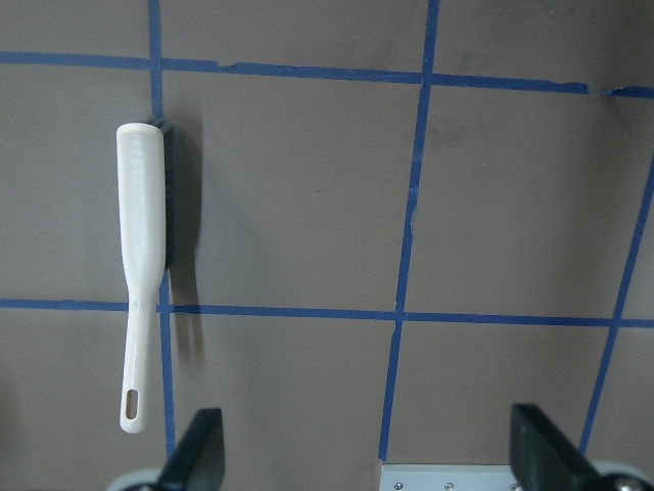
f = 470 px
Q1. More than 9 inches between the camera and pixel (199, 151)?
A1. Yes.

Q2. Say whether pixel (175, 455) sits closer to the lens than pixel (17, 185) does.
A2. Yes.

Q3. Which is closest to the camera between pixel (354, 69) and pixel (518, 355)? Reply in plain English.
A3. Of pixel (354, 69) and pixel (518, 355), the shallower in depth is pixel (354, 69).

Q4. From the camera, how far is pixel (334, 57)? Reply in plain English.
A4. Pixel (334, 57) sits 16.7 inches from the camera.

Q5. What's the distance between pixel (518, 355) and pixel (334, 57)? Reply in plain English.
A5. Pixel (334, 57) lies at a distance from pixel (518, 355) of about 14.5 inches.

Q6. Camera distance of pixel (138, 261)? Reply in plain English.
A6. Along the camera's viewing axis, pixel (138, 261) is 16.3 inches out.

